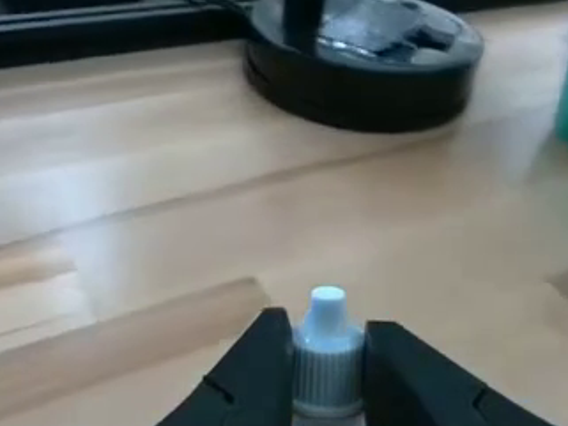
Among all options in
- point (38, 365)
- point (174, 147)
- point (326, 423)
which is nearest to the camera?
point (326, 423)

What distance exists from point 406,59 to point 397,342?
0.695 ft

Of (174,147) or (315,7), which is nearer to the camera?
(174,147)

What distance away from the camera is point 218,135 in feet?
0.856

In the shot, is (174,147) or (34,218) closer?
(34,218)

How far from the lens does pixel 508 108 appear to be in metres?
0.311

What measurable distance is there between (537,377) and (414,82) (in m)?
0.149

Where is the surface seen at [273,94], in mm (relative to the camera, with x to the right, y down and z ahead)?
(-5, -58, 283)

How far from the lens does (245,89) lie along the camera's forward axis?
0.977 ft

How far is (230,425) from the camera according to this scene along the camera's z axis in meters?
0.063

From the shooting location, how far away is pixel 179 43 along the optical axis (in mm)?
337

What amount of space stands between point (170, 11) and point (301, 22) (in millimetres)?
81

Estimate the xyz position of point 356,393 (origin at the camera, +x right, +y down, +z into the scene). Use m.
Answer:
(0.012, 0.030, 0.095)

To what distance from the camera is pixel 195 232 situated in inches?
8.15

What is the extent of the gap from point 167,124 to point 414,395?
21.3 cm

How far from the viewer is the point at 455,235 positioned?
0.220 m

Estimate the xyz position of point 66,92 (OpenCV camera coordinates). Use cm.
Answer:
(-10.5, -5.8, 27.9)

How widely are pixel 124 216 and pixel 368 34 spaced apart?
0.161 metres

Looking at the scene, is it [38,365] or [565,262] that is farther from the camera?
[565,262]

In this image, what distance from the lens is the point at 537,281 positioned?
20.4cm

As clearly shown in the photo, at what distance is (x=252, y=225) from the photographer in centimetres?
21.3

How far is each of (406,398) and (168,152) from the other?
7.40 inches

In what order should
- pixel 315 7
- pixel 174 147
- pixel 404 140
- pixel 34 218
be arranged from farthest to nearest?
pixel 315 7 → pixel 404 140 → pixel 174 147 → pixel 34 218
